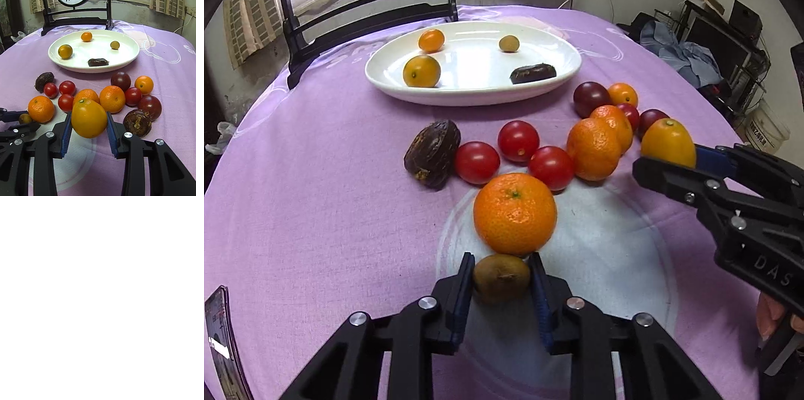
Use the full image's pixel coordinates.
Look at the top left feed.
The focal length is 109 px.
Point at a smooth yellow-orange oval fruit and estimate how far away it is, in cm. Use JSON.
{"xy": [88, 118], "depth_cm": 9.5}
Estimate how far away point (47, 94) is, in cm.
19.4
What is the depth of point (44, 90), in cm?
19.5
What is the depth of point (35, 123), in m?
0.15
